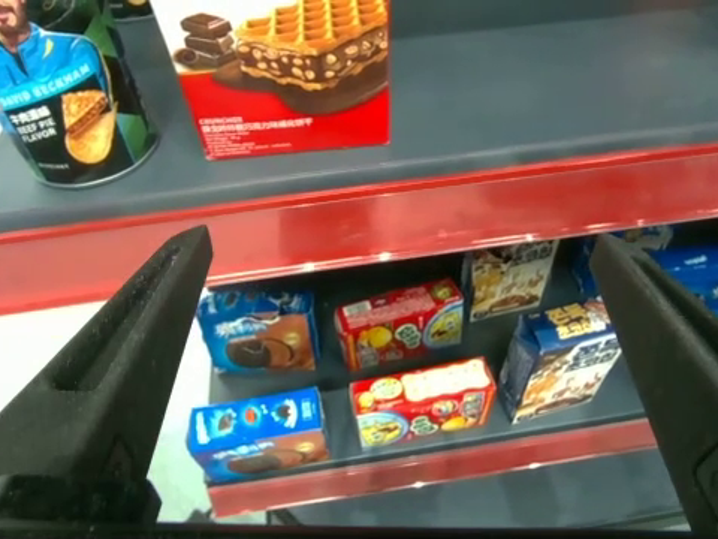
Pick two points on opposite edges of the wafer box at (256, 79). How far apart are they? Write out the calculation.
Physical size ~ 9.4 cm
Opposite edges: (178, 79), (388, 79)
Size in the image = 388 - 178 = 210 px
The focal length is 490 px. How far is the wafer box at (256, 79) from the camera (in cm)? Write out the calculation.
Distance from the camera = focal length * physical size / size in the image = 490 * 9.4 / 210 = 21.9 cm
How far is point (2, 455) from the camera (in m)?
0.07
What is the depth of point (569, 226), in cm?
26.0
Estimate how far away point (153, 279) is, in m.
0.10
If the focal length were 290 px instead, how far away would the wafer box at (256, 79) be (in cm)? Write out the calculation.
Distance from the camera = focal length * physical size / size in the image = 290 * 9.4 / 210 = 13.0 cm
